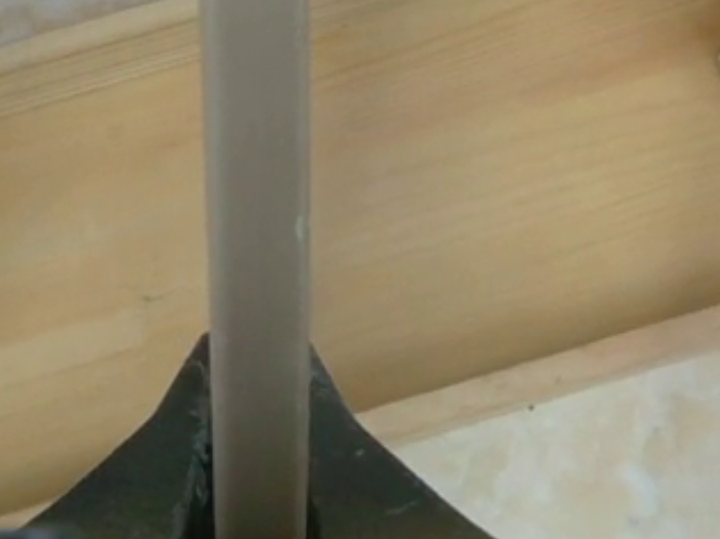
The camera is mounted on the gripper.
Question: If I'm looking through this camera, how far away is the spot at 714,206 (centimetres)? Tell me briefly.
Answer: I'd say 51.0 cm.

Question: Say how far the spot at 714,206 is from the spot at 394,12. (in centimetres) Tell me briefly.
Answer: It's about 19.1 cm.

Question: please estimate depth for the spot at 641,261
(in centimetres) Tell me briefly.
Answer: Its depth is about 50.2 cm.

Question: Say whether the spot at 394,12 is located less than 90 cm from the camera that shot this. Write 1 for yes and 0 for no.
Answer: 1

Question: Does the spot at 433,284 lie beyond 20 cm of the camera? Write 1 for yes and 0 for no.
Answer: 1

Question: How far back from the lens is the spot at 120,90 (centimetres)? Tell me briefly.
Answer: Around 51.3 cm.

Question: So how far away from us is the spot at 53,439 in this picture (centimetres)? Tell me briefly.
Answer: 47.4 cm.

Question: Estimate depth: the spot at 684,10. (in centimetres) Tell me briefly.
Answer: Its depth is about 53.5 cm.

